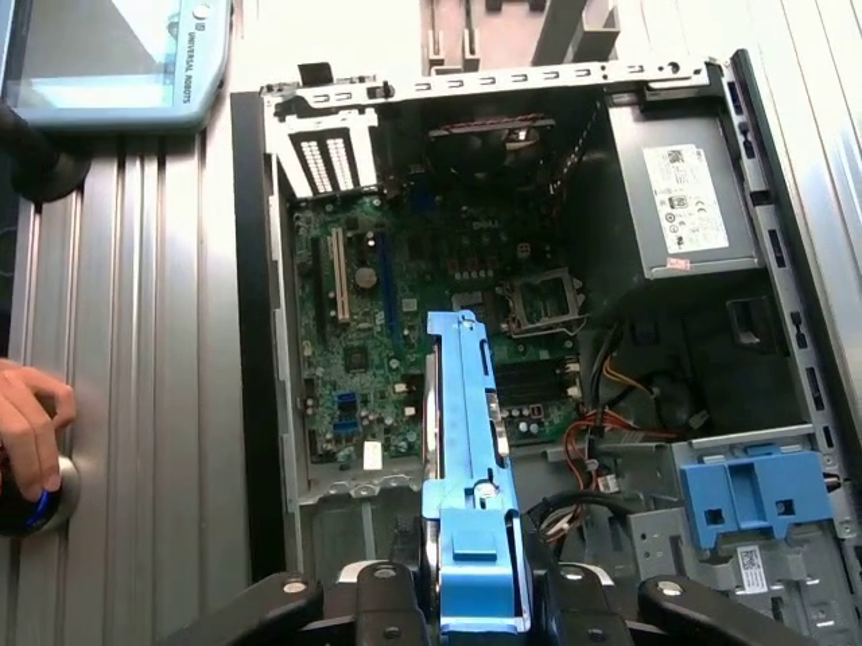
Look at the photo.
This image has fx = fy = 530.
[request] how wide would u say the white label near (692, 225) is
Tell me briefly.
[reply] Probably around 43 millimeters.
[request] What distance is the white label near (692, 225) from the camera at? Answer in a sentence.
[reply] The white label near (692, 225) sits about 356 millimeters away.
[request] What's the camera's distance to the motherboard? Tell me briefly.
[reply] About 492 millimeters.
